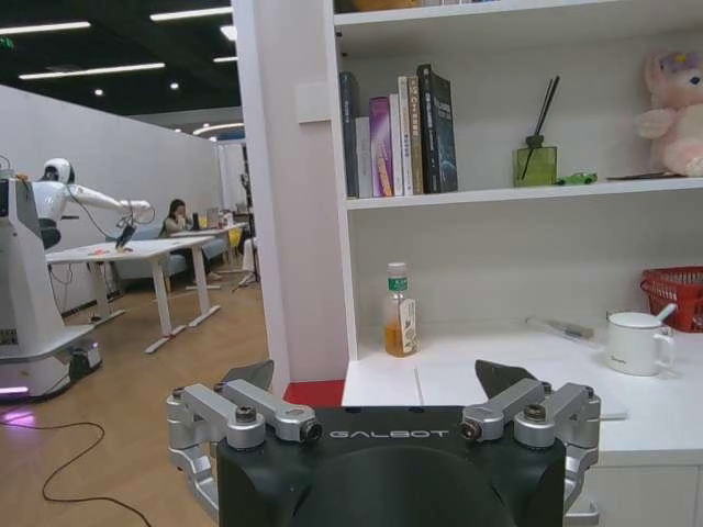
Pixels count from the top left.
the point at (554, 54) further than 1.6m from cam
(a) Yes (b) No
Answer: b
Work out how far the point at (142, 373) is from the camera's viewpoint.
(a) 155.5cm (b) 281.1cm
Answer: b
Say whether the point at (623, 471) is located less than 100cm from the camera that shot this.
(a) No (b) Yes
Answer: b
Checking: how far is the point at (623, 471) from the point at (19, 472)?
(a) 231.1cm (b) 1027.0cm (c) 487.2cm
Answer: a
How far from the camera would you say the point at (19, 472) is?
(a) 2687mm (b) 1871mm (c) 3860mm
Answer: b
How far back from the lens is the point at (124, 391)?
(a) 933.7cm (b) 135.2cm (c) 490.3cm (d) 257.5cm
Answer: d
